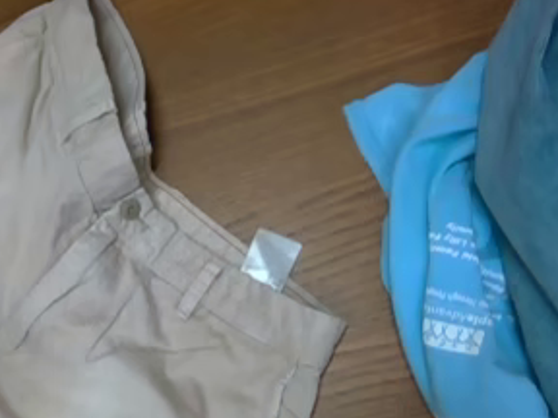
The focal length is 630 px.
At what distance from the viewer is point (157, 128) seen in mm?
535

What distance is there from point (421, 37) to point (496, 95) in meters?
0.122

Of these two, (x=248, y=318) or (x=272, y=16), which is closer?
(x=248, y=318)

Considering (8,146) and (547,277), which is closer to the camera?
(547,277)

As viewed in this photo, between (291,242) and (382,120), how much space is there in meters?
0.118

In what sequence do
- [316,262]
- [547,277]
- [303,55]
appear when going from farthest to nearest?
[303,55]
[316,262]
[547,277]

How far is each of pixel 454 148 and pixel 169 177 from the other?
0.216 meters

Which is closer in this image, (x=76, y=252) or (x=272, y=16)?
(x=76, y=252)

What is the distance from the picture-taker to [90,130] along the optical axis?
0.471 metres

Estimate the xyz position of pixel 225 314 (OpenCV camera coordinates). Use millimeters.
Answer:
(-41, 81, 483)

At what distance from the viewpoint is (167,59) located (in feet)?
1.814

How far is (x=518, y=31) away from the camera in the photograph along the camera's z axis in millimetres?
452

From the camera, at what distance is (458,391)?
44.1 cm

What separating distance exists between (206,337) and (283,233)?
102mm

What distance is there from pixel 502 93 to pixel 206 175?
217mm

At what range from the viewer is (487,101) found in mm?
464

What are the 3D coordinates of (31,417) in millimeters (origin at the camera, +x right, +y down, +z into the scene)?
(-195, 167, 465)

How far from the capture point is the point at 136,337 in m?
0.483

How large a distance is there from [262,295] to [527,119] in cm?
20.9

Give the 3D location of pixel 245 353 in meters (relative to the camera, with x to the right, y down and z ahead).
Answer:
(-0.026, 0.109, 0.476)

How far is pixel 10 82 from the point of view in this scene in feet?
1.650

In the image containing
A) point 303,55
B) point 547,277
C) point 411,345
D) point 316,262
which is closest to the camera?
point 547,277

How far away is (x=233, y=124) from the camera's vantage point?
1.749 feet
